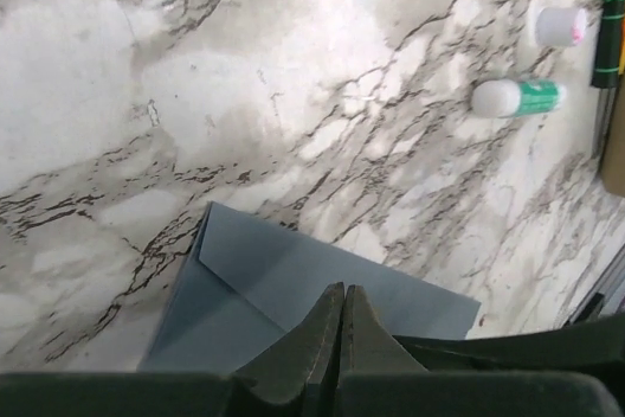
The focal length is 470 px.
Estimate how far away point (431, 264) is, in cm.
25.3
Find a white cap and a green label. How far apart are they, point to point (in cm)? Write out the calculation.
White cap: at (560, 25), depth ≈ 25.2 cm
Green label: at (537, 95), depth ≈ 24.3 cm
Offset in the image plane ≈ 4.4 cm
Depth offset = 25.2 − 24.3 = 0.9 cm
Distance = √(offset in the image plane² + depth offset²) = √(4.4² + 0.9²) = 4.5 cm
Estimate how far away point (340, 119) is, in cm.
17.0
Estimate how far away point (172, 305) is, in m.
0.142
